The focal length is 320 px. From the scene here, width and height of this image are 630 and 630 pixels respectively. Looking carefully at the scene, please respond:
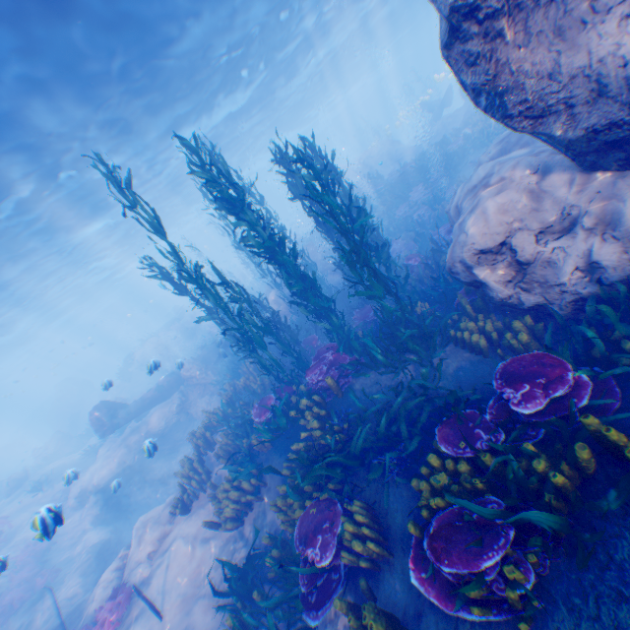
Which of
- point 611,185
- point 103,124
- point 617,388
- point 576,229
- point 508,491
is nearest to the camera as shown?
point 508,491

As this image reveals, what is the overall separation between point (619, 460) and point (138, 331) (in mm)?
62853

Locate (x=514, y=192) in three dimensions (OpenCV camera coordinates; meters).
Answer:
(3.50, -2.15, 5.53)

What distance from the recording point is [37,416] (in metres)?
50.3

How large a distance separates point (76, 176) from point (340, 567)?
1987 cm

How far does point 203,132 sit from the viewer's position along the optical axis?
902 inches

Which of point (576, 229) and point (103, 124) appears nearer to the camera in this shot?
point (576, 229)

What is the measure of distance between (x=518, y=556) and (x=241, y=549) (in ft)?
21.9

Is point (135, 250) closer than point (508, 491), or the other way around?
point (508, 491)

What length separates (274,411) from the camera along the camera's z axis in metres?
8.06

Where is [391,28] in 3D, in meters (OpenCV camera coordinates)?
(8.80, -33.11, 36.34)

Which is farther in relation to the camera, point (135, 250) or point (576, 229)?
point (135, 250)

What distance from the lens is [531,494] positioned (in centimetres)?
371

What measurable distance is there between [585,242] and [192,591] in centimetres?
1084

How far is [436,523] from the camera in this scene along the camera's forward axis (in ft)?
13.3

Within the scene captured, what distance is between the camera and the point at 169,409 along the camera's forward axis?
56.6 feet

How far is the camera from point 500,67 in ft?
15.3

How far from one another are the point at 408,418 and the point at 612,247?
430cm

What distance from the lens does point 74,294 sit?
38500mm

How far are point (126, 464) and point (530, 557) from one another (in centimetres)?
2090

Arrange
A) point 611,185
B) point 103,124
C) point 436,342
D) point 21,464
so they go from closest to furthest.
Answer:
point 611,185 < point 436,342 < point 103,124 < point 21,464

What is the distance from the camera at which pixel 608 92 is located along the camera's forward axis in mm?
4227

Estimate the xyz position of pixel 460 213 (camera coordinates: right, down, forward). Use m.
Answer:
(3.28, -2.30, 7.12)
